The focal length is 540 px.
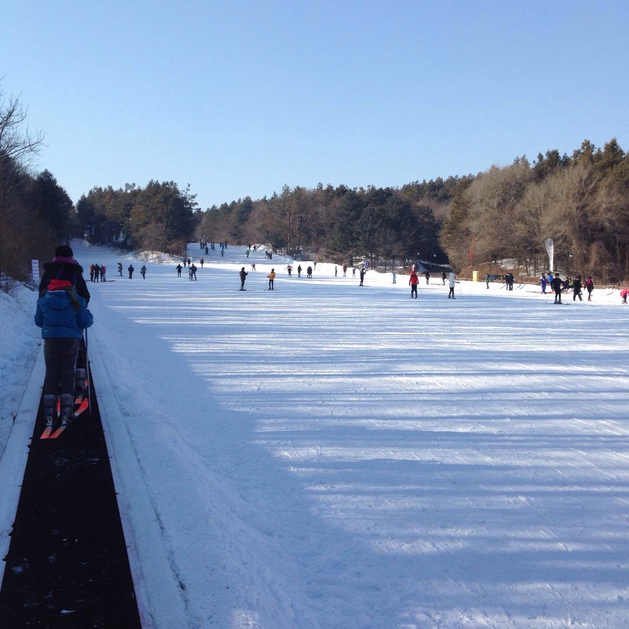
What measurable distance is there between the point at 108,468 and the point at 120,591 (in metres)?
1.72

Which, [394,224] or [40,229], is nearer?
[40,229]

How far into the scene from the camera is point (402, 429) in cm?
634

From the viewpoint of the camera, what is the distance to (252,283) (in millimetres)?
41844

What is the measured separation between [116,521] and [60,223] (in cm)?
6918

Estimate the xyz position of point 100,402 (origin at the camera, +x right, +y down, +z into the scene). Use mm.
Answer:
(-2507, 1031, 6340)

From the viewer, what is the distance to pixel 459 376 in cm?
916

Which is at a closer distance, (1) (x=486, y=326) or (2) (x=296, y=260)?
(1) (x=486, y=326)

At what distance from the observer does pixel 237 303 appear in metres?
24.2

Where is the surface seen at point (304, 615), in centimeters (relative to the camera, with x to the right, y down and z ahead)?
(-5, 166, 298)

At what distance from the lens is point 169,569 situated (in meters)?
3.14

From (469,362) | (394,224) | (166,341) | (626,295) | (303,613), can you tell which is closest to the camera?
(303,613)

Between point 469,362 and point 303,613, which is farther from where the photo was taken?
point 469,362

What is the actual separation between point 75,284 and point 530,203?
172 feet

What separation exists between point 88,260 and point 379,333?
67136mm

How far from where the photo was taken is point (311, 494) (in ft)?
15.1

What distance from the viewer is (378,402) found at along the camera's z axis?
24.6 ft

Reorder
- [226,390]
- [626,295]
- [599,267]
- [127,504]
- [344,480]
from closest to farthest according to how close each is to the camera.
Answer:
[127,504] → [344,480] → [226,390] → [626,295] → [599,267]

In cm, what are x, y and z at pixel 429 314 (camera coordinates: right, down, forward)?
(428, -1, 2011)

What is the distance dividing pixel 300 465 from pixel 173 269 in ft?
198

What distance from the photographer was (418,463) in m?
5.30

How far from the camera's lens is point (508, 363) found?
10336mm

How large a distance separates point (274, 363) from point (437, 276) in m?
51.1
